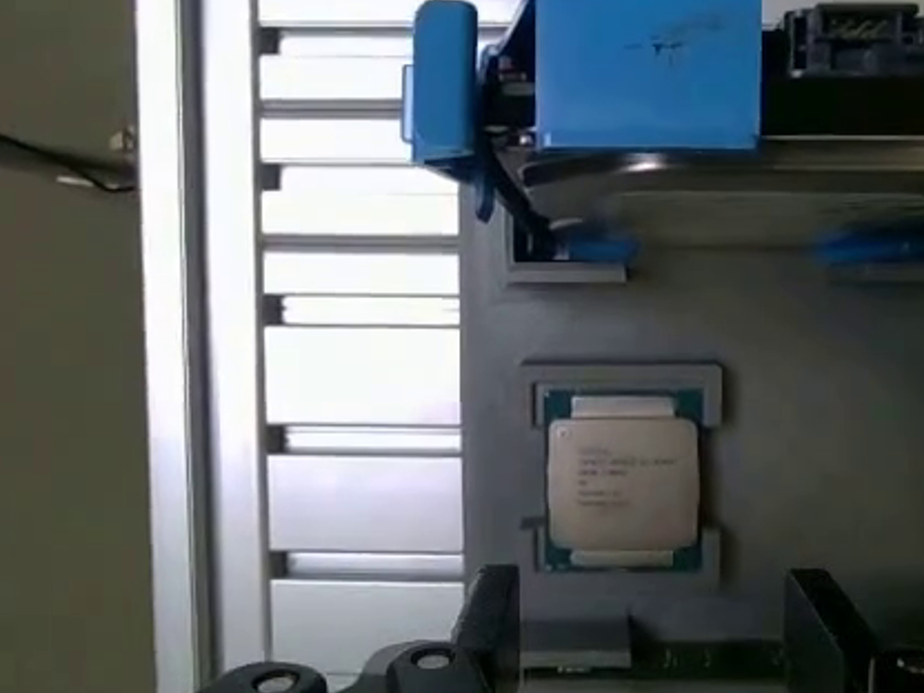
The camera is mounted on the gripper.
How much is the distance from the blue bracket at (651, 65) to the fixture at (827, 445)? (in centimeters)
It comes to 18 centimeters.

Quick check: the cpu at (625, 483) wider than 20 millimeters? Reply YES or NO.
YES

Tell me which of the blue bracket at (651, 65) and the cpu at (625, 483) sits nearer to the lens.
It's the blue bracket.

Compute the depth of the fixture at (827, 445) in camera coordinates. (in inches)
Around 10 inches.

